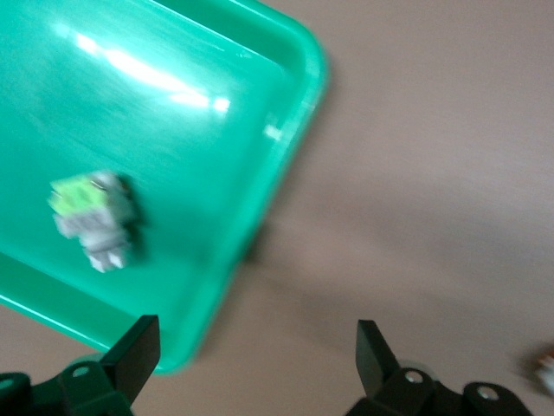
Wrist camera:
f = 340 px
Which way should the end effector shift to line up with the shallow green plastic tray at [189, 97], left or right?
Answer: left
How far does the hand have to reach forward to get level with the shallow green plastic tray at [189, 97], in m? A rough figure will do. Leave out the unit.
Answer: 0.07
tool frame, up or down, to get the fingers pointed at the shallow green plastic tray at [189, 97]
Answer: up
